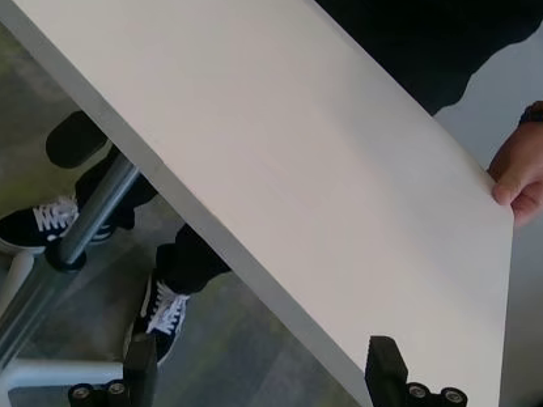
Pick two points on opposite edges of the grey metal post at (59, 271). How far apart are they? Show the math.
Physical span ≈ 4.6 cm
Endpoints: (39, 258), (71, 280)
Span in pixels = √((71 - 39)² + (280 - 258)²) = 39 px
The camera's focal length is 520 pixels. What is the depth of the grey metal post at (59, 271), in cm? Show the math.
Depth = focal length · physical span / span in pixels = 520 · 4.6 / 39 = 61.3 cm
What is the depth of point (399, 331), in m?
0.277
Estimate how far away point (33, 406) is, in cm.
92.1
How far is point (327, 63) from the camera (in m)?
0.471
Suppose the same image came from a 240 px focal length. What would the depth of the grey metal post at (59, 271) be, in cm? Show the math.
Depth = focal length · physical span / span in pixels = 240 · 4.6 / 39 = 28.3 cm
